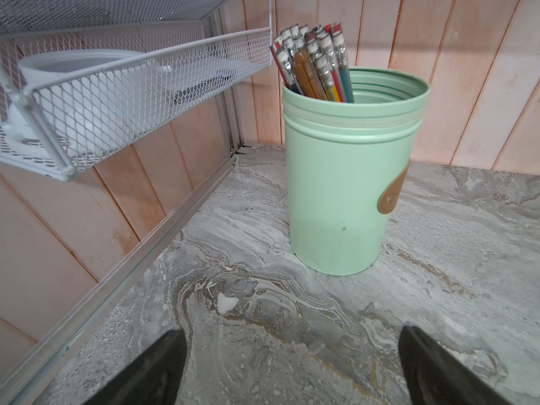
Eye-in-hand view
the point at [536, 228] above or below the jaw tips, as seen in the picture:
above
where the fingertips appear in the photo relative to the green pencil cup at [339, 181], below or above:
below
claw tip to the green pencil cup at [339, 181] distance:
104 mm
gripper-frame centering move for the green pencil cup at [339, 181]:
right by 34 mm, then up by 28 mm
